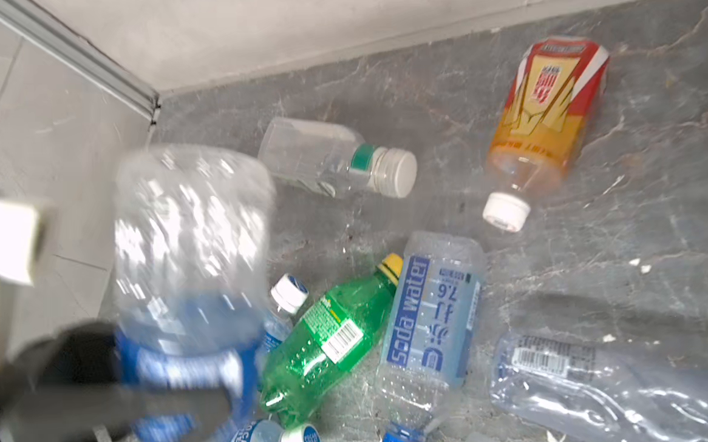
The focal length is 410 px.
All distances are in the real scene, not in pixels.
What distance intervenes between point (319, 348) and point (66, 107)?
563mm

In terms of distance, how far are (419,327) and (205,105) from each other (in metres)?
0.469

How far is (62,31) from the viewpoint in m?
0.580

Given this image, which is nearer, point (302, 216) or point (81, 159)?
point (302, 216)

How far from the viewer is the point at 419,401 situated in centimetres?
28.0

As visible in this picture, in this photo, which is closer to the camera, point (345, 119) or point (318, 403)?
point (318, 403)

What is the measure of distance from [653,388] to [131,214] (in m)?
0.277

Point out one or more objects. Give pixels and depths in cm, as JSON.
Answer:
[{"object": "orange-labelled bottle", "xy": [550, 111], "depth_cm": 30.0}]

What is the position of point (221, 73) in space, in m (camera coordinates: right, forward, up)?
(-0.197, 0.598, 0.204)

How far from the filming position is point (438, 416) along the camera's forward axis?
283 millimetres

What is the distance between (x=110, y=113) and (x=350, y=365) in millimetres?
592

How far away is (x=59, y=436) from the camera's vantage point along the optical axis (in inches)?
5.65

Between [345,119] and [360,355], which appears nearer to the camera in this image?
[360,355]

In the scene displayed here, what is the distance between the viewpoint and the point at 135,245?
0.521 ft

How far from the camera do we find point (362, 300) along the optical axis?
1.095 ft

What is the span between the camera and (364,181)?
0.380 metres

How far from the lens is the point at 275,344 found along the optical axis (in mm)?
357

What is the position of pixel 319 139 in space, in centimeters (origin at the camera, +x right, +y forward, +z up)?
(-3.6, 40.2, 7.4)
